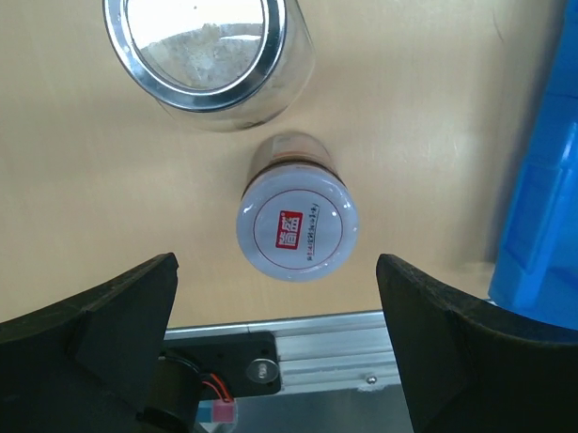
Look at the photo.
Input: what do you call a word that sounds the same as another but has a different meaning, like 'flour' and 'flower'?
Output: it's called a homophone.
Input: Please estimate how far the metal rail near (298, 352) lies from the spot near (298, 225). Report lengths in cm.
Output: 19.9 cm.
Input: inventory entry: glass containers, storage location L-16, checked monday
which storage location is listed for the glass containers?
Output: the glass containers are listed at storage location L-16.
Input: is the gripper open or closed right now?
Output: the gripper is open.
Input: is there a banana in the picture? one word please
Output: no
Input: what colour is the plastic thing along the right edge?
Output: bright blue
